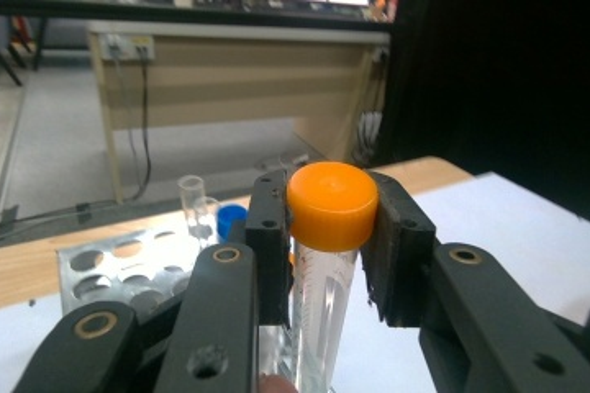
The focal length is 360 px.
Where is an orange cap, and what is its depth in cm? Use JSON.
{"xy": [331, 189], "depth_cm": 9.5}
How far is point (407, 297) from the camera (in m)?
0.082
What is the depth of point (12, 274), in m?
0.313
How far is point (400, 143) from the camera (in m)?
1.480
